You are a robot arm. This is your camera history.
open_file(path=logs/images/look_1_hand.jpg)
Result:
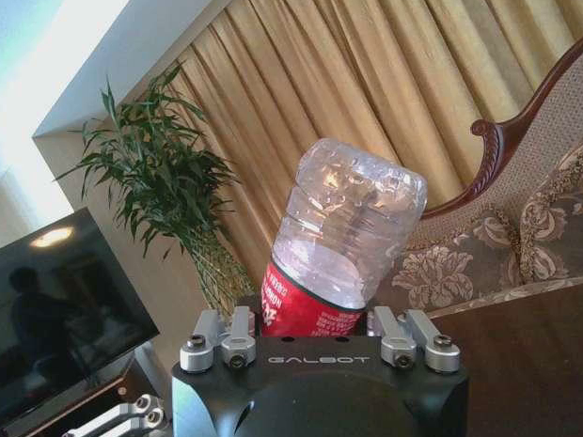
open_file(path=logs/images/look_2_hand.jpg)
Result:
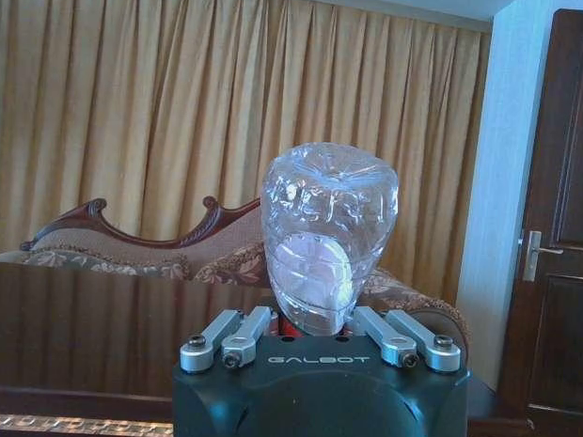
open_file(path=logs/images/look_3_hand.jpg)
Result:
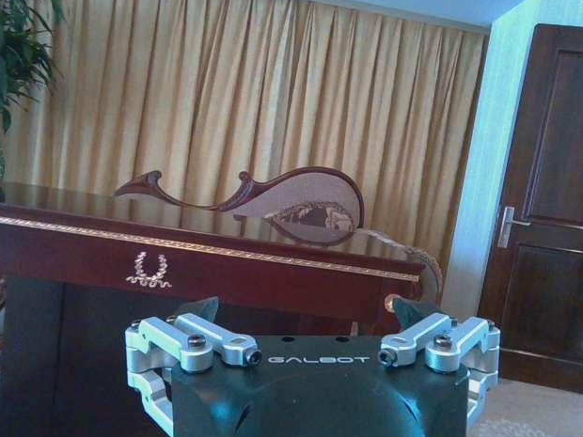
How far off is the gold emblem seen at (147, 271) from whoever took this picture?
About 0.79 meters.
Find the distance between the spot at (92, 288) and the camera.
Somewhere near 1.16 meters.
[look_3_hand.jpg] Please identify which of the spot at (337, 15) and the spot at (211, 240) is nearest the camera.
Going with the spot at (211, 240).
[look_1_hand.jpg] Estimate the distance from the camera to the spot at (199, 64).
Around 2.60 meters.
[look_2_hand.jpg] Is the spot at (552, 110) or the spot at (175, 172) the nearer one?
The spot at (552, 110) is nearer.
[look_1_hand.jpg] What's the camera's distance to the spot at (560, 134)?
About 1.31 meters from the camera.
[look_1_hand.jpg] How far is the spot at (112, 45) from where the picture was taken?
Maybe 1.99 meters.
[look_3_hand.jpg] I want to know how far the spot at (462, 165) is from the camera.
About 3.03 meters.
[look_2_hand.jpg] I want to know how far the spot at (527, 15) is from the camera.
1.92 meters or so.
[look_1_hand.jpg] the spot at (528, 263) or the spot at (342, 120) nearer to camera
Pretty sure it's the spot at (528, 263).
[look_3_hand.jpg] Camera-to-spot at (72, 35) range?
Maybe 2.69 meters.
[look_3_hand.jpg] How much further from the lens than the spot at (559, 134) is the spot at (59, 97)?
My estimate is 0.68 meters.
